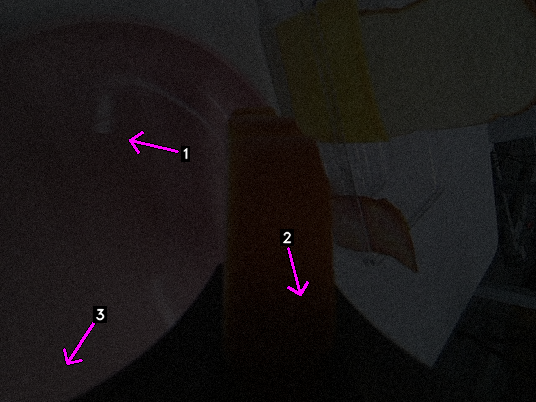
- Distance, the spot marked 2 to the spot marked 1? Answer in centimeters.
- 16.6 cm
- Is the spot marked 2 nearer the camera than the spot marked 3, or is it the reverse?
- The spot marked 2
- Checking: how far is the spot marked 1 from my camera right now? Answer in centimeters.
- 21.3 cm
